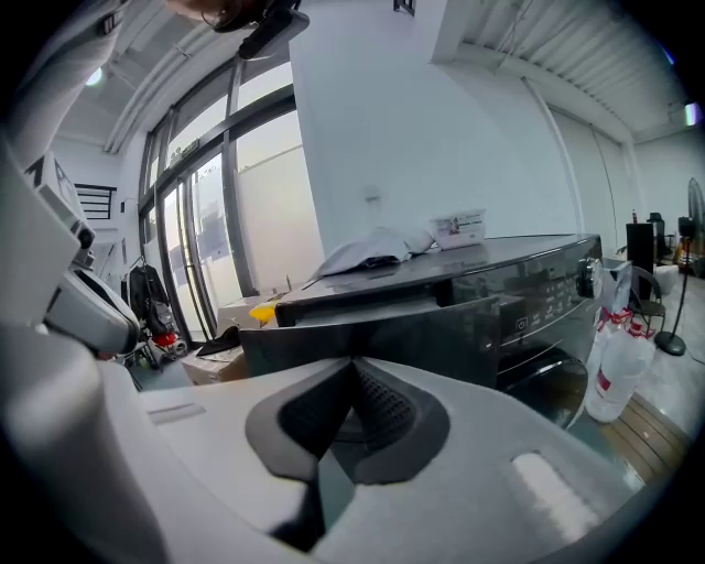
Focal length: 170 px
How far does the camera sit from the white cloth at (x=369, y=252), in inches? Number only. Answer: 13.2
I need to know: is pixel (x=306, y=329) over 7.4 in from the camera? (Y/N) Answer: N
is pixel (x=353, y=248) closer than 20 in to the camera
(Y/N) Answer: Y
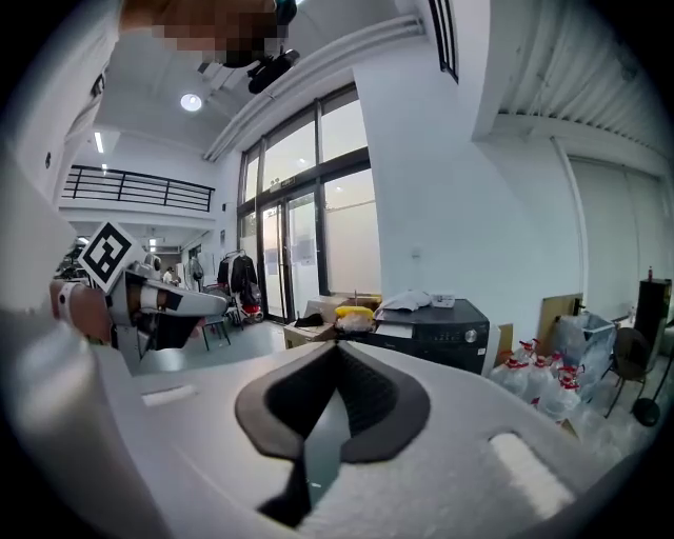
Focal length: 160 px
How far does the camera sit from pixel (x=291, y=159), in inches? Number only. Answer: 103.7
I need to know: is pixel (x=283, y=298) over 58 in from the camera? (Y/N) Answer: Y
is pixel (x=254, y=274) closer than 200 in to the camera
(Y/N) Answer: Y
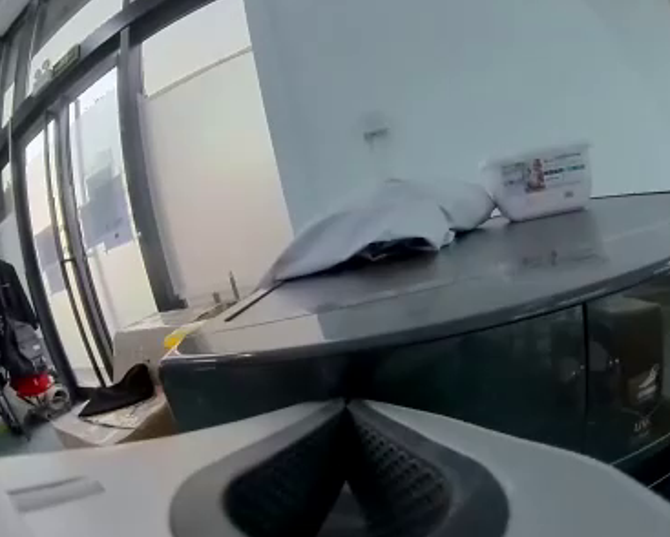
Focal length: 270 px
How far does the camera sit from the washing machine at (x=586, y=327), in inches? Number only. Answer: 3.2
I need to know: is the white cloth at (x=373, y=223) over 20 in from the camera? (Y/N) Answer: N
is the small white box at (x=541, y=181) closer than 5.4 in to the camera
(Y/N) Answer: N
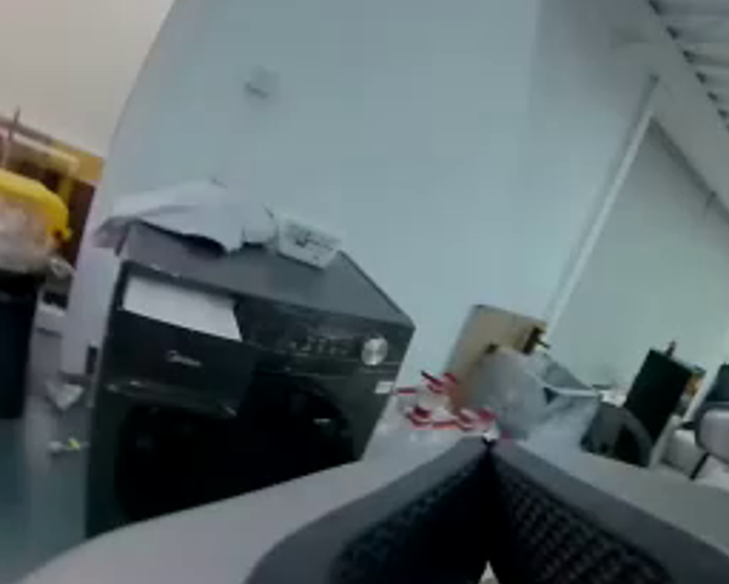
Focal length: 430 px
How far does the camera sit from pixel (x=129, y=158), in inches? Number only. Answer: 52.4
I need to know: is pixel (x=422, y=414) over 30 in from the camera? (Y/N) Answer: Y
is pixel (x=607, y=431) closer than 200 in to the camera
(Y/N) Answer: Y
